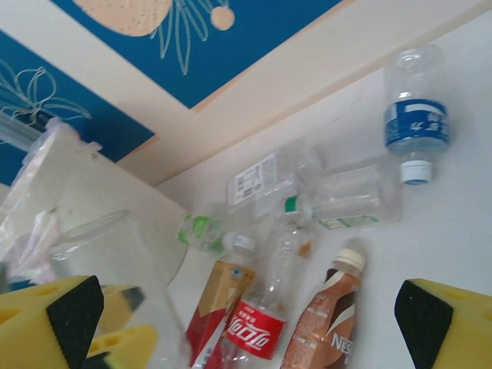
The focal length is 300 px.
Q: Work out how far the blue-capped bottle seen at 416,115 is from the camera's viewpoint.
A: 13 inches from the camera.
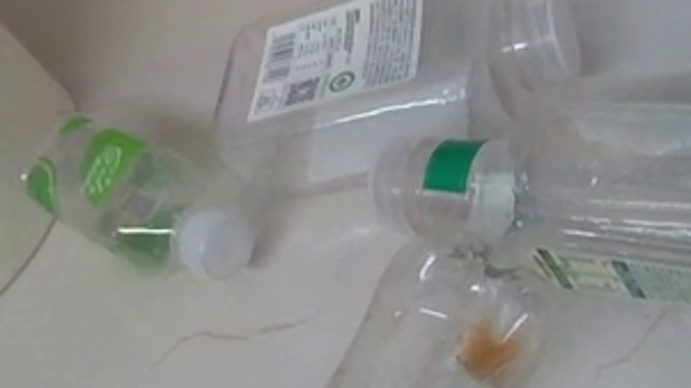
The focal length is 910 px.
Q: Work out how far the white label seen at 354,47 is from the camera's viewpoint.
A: 16 inches from the camera.
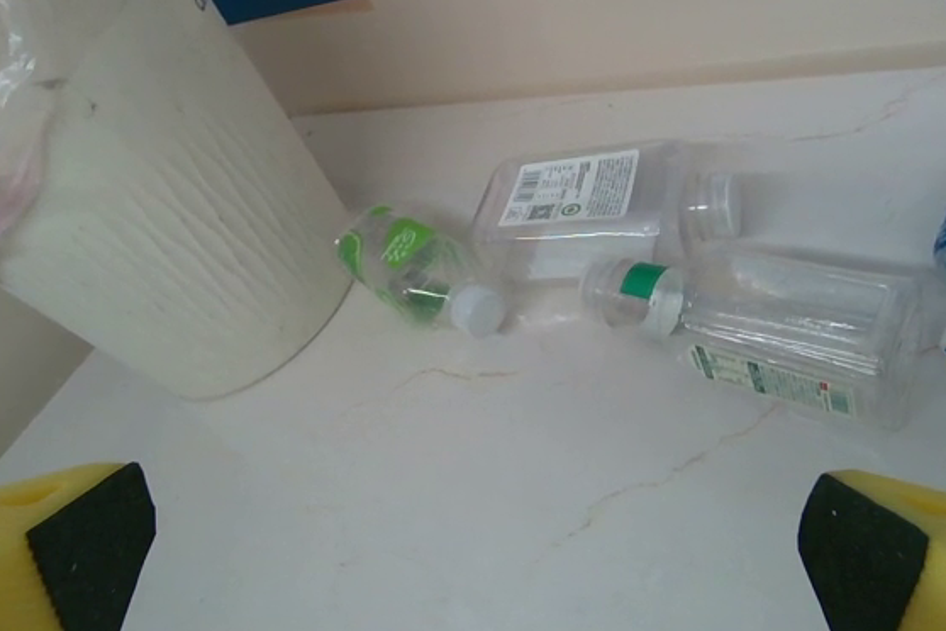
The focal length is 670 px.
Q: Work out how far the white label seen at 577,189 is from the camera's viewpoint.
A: 17 inches from the camera.
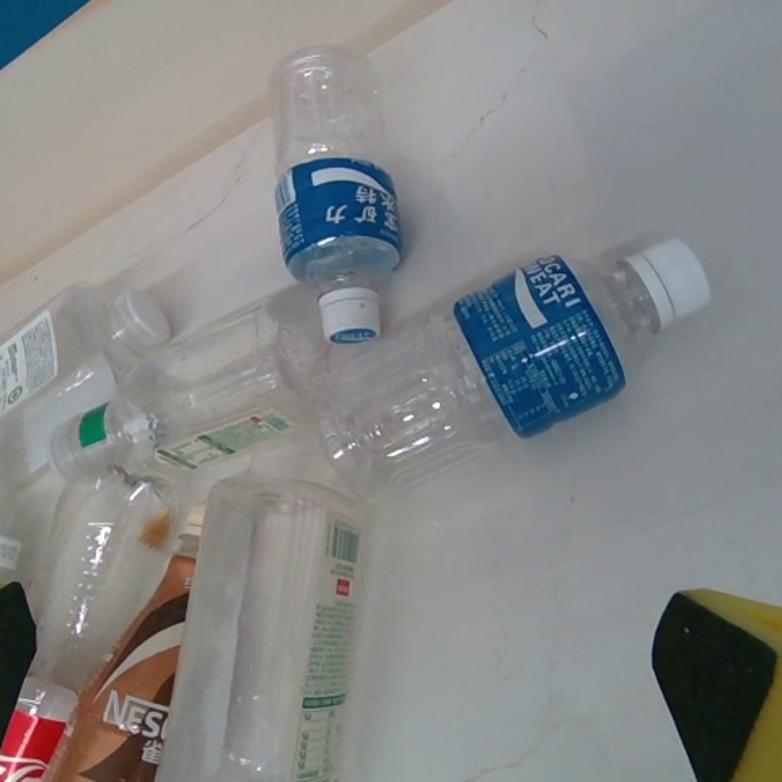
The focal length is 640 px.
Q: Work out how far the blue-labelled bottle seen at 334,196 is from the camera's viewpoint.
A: 13 inches from the camera.
